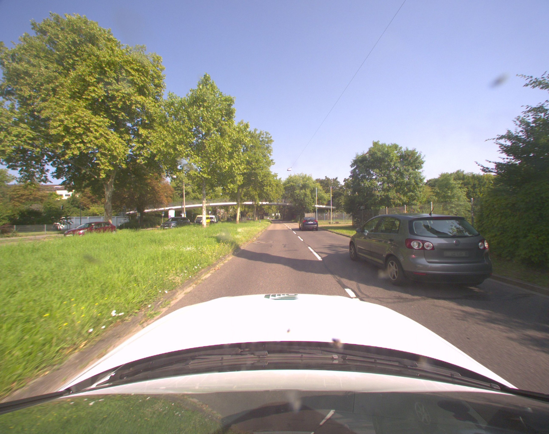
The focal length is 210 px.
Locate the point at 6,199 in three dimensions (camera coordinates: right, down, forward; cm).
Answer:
(-7566, -453, 5722)

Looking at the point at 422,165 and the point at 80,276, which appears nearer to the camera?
the point at 80,276

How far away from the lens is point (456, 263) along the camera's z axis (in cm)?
345

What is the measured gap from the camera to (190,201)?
210 ft

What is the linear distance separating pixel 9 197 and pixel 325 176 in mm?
84849

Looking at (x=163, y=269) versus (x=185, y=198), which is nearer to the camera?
(x=163, y=269)

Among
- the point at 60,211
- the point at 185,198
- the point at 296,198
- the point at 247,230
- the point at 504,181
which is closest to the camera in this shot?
the point at 504,181

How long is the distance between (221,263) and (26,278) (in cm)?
402

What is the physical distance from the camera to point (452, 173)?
3746 centimetres

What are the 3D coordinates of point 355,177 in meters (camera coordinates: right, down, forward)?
(7.67, -3.74, 20.33)

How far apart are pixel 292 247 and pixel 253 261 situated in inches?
139

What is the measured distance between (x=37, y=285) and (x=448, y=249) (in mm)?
6821

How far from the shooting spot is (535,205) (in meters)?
4.99

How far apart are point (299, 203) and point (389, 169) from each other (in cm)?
3031

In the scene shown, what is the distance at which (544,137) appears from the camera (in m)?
5.33

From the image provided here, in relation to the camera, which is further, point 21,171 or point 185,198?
point 185,198

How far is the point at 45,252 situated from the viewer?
20.2 feet

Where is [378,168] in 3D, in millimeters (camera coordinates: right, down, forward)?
(9103, -4286, 18706)

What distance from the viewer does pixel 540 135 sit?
223 inches

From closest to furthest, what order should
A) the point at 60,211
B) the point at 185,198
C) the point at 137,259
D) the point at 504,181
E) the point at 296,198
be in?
the point at 137,259
the point at 504,181
the point at 60,211
the point at 296,198
the point at 185,198

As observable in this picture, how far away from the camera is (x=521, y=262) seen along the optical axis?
210 inches

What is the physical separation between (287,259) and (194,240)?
14.4 feet

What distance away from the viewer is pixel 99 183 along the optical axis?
27.2 meters
